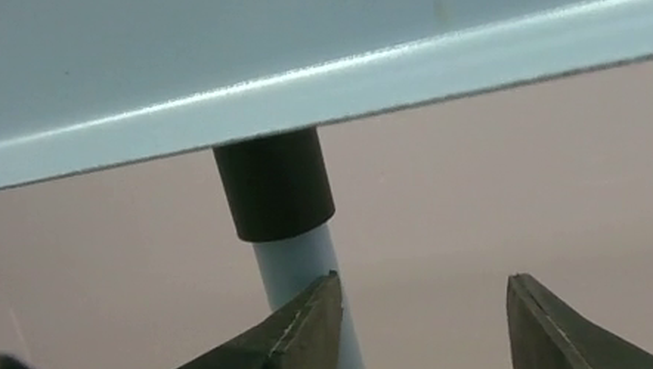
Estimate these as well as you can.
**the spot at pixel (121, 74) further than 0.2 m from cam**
No

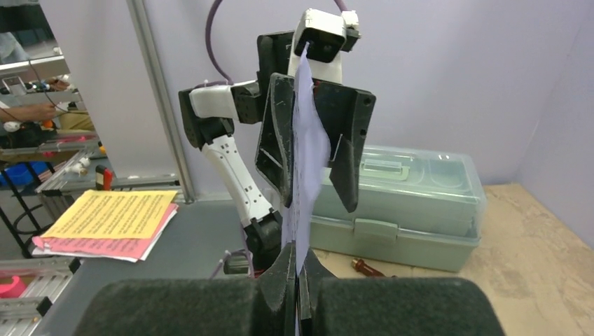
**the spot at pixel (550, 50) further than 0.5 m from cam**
Yes

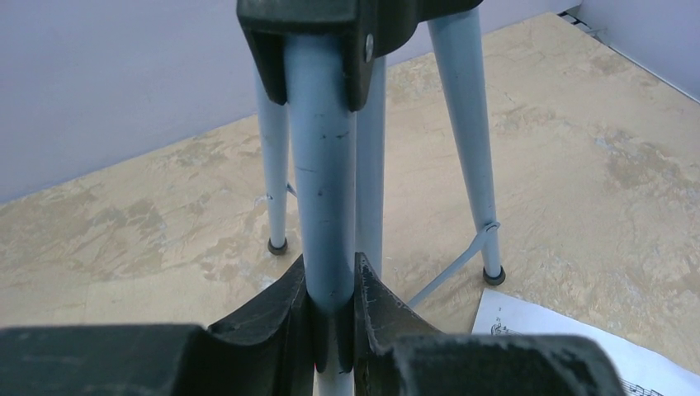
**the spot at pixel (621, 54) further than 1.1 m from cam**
No

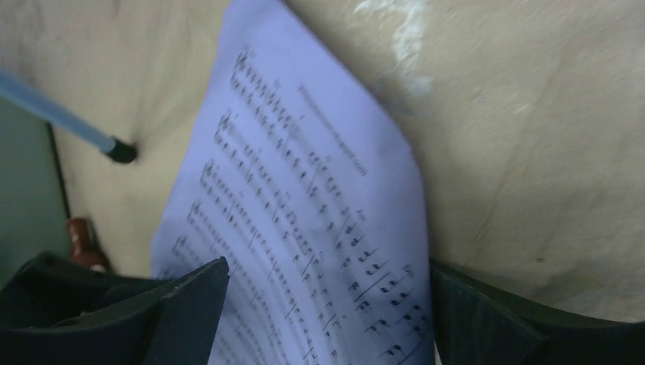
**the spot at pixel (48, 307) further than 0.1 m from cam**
Yes

